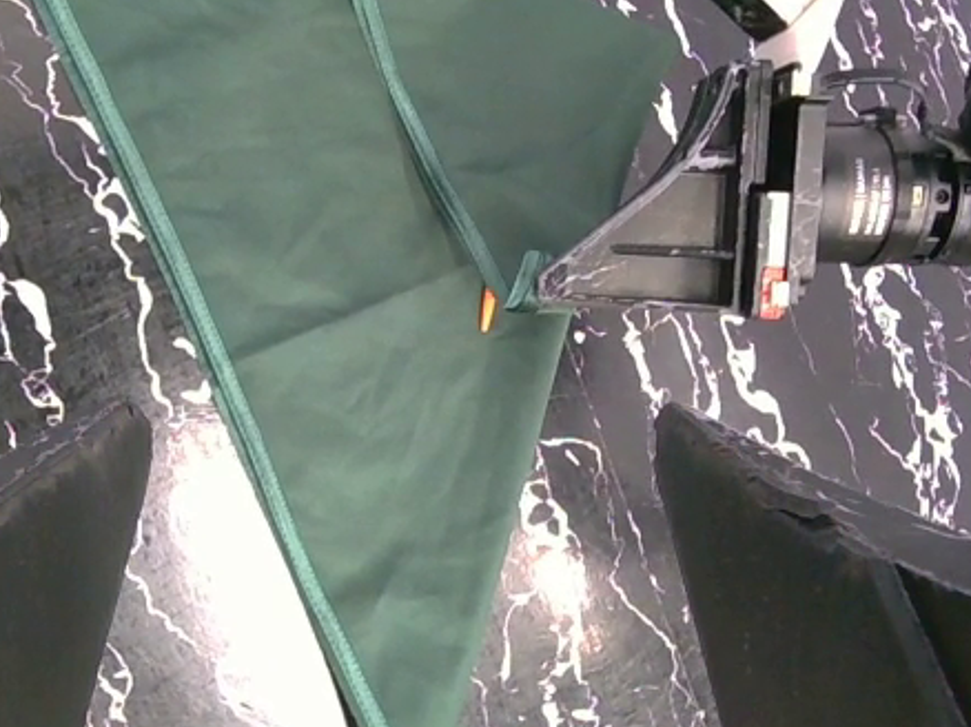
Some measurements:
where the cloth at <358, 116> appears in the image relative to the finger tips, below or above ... above
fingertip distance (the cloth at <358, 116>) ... 30.5 cm
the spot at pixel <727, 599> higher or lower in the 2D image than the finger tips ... lower
